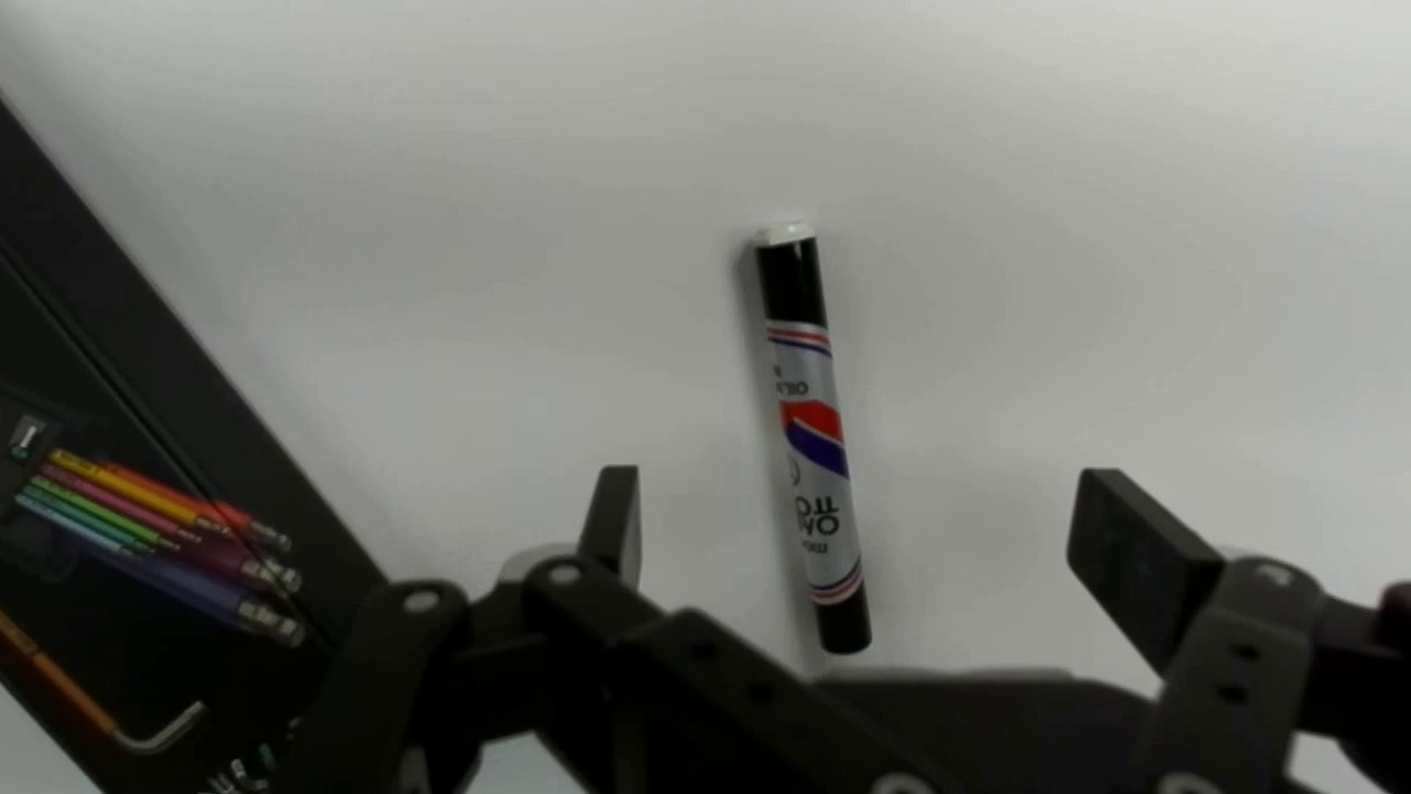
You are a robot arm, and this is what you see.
Operator: Quick check: width of the pen at (810, 441)?
Robot: 1.5 cm
Operator: depth of the pen at (810, 441)
Robot: 21.0 cm
Operator: Whats the length of the pen at (810, 441)
Robot: 11.9 cm
